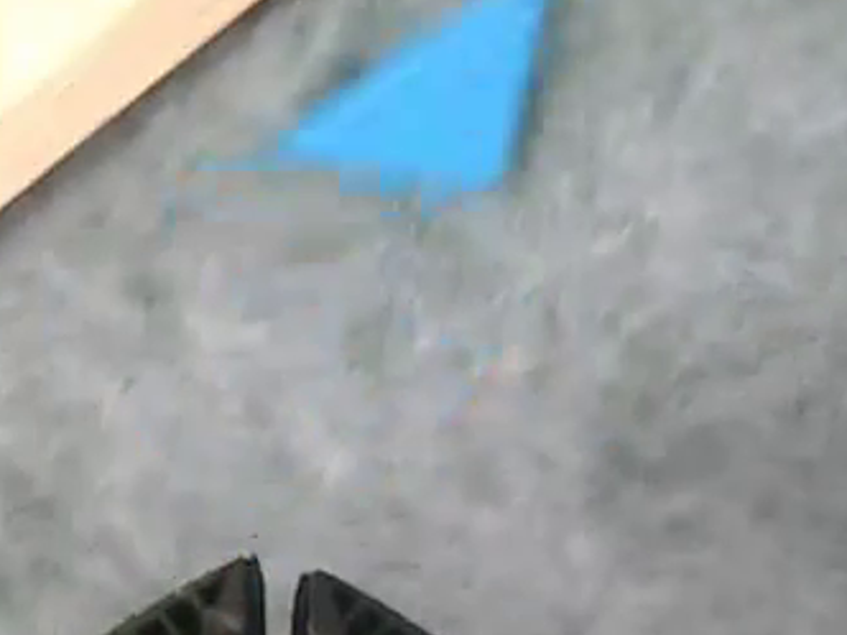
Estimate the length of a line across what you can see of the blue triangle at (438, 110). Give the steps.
Actual span ≈ 2.6 cm
Opposite edges: (398, 47), (489, 188)
Span in pixels = √((489 - 398)² + (188 - 47)²) = 168 px
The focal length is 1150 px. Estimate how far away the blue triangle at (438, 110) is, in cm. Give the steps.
Distance from the camera = focal length × actual span / span in pixels = 1150 × 2.6 / 168 = 17.8 cm
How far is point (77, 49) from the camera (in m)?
0.168
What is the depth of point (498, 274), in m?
0.186
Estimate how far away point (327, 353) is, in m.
0.192
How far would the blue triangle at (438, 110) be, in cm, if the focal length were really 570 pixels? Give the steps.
Distance from the camera = focal length × actual span / span in pixels = 570 × 2.6 / 168 = 8.8 cm
